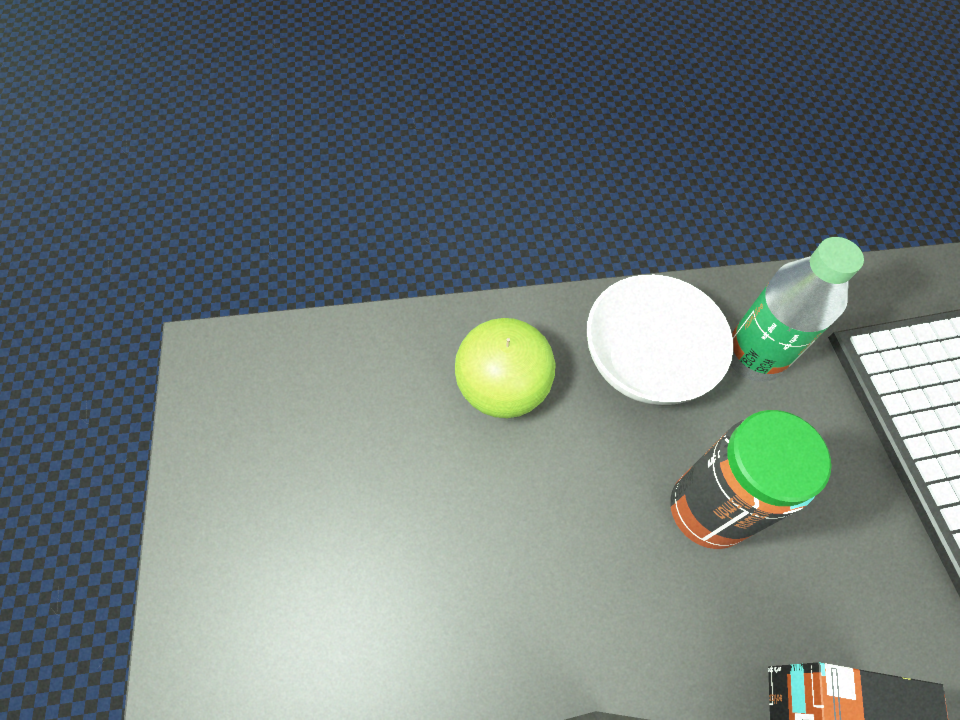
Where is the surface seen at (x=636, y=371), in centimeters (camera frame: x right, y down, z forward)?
(13.4, 1.0, 55.6)

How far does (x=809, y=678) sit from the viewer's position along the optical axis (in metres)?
0.399

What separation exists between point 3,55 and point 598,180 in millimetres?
1785

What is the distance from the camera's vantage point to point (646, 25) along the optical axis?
2043 mm

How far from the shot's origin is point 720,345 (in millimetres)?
536

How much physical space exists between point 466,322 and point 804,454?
0.968 feet

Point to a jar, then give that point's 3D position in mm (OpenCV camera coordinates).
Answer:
[751, 479], at (158, 70, 380)

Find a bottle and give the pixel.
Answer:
(794, 310)

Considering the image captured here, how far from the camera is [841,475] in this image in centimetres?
52.2

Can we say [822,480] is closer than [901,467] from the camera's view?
Yes

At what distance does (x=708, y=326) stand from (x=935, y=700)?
29.2 centimetres

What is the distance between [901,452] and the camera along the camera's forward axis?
0.517 meters

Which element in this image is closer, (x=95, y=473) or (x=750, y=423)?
(x=750, y=423)

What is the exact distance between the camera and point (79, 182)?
67.45 inches

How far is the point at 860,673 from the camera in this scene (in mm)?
389

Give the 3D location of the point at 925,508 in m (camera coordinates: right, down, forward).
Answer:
(0.341, 0.114, 0.499)

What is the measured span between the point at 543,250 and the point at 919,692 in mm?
1347

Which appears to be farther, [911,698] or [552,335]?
[552,335]

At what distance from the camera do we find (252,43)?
1.970m
